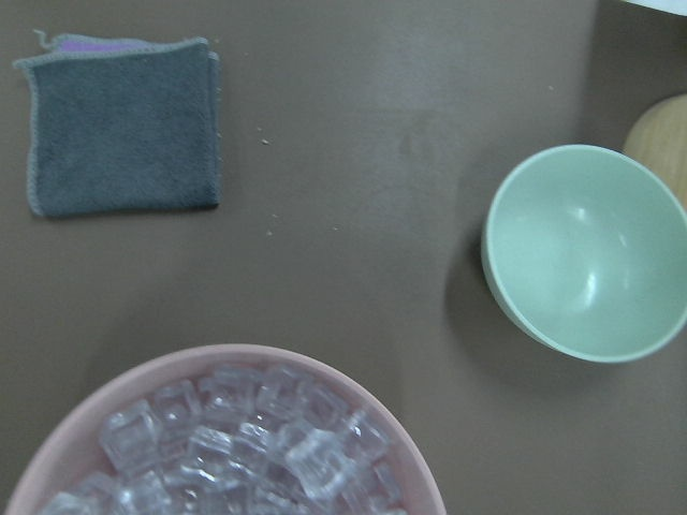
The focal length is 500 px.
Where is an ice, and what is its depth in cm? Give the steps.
Position in the image: (130, 435)
Edges: (117, 412), (150, 467)
Apparent size = sqrt((150 - 117)^2 + (467 - 412)^2) = 64 px
Actual size ≈ 3.4 cm
Distance from the camera = focal length * actual size / apparent size = 500 * 3.4 / 64 = 26.6 cm
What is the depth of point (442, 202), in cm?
36.1
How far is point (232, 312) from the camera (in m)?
0.33
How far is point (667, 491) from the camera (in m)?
0.33
